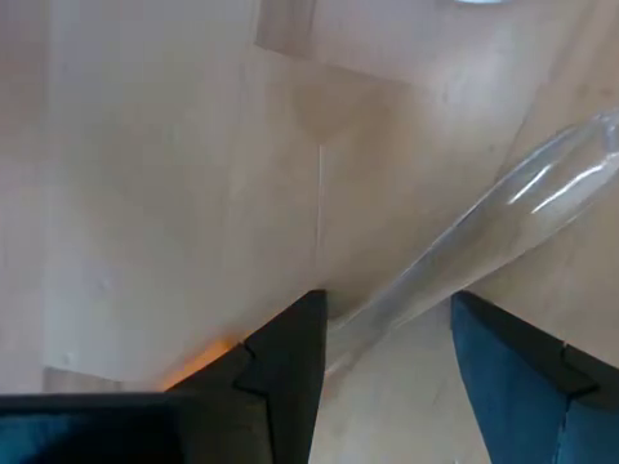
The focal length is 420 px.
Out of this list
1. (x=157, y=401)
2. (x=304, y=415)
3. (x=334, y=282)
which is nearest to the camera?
(x=157, y=401)

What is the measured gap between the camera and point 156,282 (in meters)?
0.108

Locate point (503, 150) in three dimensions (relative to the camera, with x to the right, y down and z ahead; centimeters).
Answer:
(4.3, -1.8, 8.9)

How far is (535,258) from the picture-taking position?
9.6 cm

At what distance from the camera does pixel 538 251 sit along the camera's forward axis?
0.095 meters

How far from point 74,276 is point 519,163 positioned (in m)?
0.111

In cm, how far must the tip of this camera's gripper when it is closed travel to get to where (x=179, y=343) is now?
5.7

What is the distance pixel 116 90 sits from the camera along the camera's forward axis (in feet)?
0.308

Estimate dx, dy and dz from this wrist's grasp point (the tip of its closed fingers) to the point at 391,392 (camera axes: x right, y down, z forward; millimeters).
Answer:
(1, 24, 5)

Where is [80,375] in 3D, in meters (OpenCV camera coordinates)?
(-0.062, 0.039, 0.120)

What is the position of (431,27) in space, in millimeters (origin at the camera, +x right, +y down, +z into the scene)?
(25, -42, 83)

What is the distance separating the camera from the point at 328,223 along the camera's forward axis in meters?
0.099

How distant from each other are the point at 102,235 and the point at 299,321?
5.4 centimetres

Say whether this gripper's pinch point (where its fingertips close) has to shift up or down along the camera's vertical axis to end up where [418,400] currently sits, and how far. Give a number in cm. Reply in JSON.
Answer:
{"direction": "down", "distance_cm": 2.7}

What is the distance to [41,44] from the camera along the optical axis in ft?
0.303

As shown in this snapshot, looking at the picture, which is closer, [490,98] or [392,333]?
[490,98]

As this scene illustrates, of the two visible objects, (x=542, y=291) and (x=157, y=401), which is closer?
(x=157, y=401)

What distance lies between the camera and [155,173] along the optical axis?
9.9 centimetres

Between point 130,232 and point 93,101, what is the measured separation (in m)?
0.030

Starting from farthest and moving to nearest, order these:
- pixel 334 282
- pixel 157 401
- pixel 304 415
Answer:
pixel 334 282
pixel 304 415
pixel 157 401

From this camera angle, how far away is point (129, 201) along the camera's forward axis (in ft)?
0.334

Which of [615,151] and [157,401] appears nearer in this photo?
[157,401]

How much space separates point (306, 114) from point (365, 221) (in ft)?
0.090

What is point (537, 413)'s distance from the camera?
0.063m

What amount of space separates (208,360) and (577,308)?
0.097m

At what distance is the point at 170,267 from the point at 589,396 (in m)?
0.091

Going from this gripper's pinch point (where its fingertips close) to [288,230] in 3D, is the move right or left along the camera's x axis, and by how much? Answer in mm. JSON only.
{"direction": "left", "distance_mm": 26}
